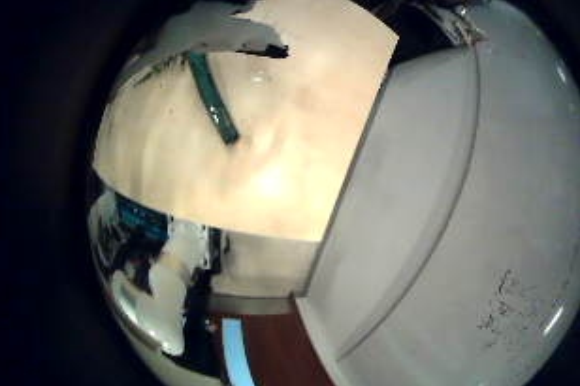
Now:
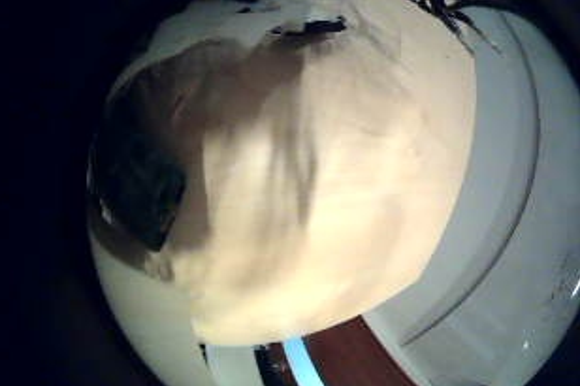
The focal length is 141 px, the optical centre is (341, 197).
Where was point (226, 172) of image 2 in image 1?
[249, 140]
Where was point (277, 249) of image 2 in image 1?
[251, 163]
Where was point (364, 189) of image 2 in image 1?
[278, 156]
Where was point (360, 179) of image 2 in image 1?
[277, 152]
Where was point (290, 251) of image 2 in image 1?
[253, 165]
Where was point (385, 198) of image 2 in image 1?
[285, 162]
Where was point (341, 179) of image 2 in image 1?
[272, 151]
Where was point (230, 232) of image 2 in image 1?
[243, 153]
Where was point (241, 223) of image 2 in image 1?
[246, 152]
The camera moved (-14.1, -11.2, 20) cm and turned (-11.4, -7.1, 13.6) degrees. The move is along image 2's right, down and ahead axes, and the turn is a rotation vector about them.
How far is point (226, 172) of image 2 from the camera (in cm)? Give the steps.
Match in image 1: (249, 140)
Lens distortion: too large to triangulate
Depth ≈ 4.8 cm
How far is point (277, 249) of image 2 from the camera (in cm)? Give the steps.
Match in image 1: (251, 163)
Lens distortion: too large to triangulate
Depth ≈ 7.2 cm
